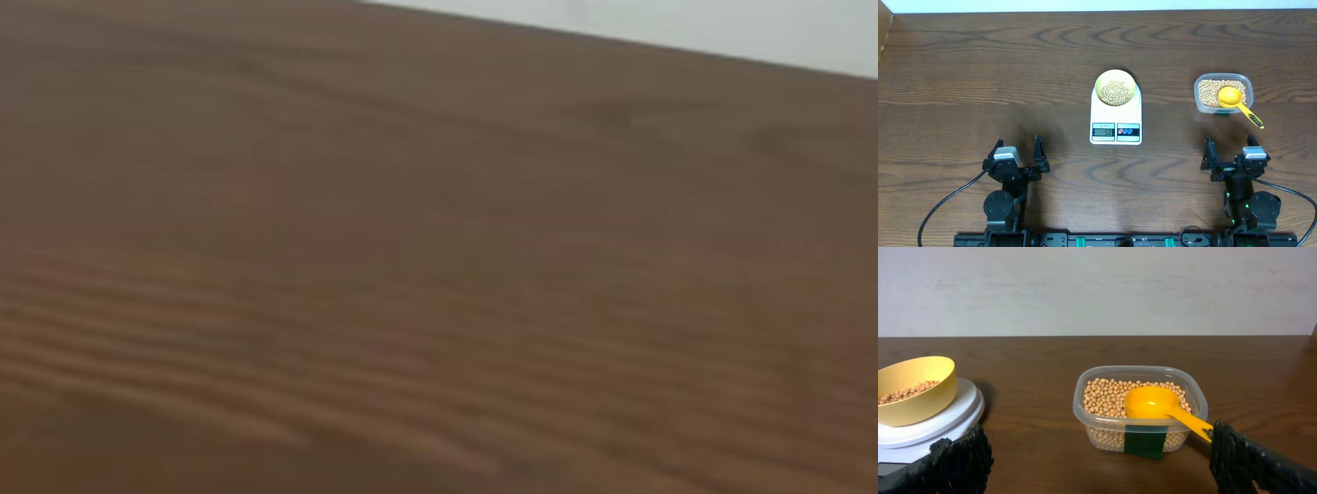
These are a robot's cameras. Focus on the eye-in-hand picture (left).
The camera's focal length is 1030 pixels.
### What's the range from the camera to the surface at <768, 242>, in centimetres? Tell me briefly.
The depth of the surface at <768, 242> is 42 cm.

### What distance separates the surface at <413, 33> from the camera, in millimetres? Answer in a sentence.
The surface at <413, 33> has a depth from the camera of 588 mm.

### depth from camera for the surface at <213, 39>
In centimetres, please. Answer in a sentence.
The range from the camera to the surface at <213, 39> is 57 cm.

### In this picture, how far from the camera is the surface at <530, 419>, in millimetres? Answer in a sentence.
The camera is separated from the surface at <530, 419> by 338 mm.

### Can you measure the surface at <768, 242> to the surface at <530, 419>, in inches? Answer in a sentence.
The segment joining the surface at <768, 242> and the surface at <530, 419> has a length of 6 in.

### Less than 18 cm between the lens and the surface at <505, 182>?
nope

